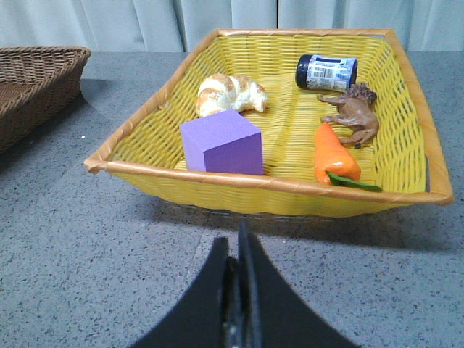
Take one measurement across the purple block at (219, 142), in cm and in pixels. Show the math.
Actual span ≈ 7.5 cm
Opposite edges: (183, 142), (261, 142)
Span in pixels = 261 - 183 = 78 px
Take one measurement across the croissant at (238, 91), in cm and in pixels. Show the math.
Actual span ≈ 9.1 cm
Opposite edges: (198, 95), (264, 90)
Span in pixels = √((264 - 198)² + (95 - 90)²) = 66 px
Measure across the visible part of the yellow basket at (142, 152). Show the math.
Actual span ≈ 29.6 cm
Opposite edges: (123, 123), (433, 123)
Span in pixels = 433 - 123 = 310 px
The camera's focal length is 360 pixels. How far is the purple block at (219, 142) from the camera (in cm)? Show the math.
Depth = focal length · actual span / span in pixels = 360 · 7.5 / 78 = 34.6 cm
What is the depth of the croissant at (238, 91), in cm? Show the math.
Depth = focal length · actual span / span in pixels = 360 · 9.1 / 66 = 49.6 cm
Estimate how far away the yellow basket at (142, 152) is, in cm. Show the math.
Depth = focal length · actual span / span in pixels = 360 · 29.6 / 310 = 34.4 cm
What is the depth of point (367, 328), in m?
0.251
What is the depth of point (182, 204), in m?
0.366
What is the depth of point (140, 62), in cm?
71.2
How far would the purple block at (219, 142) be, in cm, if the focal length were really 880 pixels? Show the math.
Depth = focal length · actual span / span in pixels = 880 · 7.5 / 78 = 84.6 cm
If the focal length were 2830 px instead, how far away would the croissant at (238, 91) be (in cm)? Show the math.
Depth = focal length · actual span / span in pixels = 2830 · 9.1 / 66 = 390.2 cm
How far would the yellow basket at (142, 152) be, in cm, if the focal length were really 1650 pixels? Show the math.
Depth = focal length · actual span / span in pixels = 1650 · 29.6 / 310 = 157.5 cm
